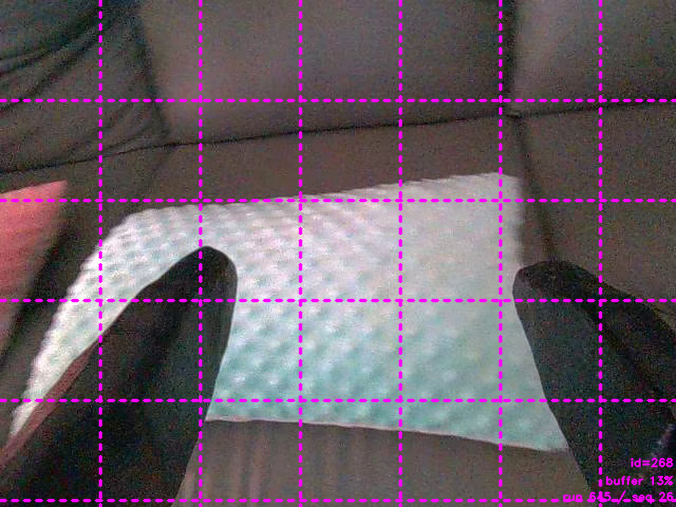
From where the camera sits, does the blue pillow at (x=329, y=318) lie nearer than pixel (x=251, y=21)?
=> Yes
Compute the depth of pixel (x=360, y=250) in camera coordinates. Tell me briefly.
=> 33.0 cm or so.
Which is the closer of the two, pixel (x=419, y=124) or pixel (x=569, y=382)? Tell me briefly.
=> Pixel (x=569, y=382).
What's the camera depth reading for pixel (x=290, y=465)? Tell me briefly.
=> Estimated at 33.6 cm.
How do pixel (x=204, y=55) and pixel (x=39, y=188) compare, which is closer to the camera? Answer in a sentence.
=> It's pixel (x=39, y=188).
